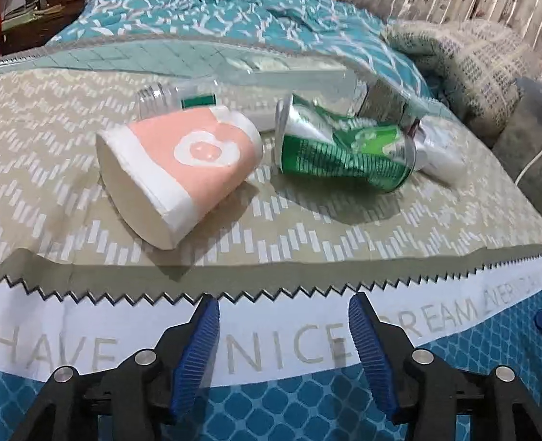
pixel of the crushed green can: (340, 148)
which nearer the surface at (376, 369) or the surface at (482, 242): surface at (376, 369)
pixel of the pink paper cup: (178, 167)
